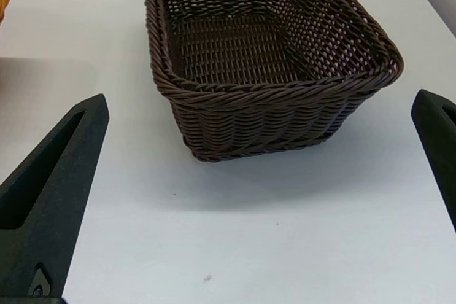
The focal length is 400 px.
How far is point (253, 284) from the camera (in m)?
0.290
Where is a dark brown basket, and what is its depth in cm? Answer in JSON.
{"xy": [272, 50], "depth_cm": 50.7}
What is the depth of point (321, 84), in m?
0.306
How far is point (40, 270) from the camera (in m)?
0.080
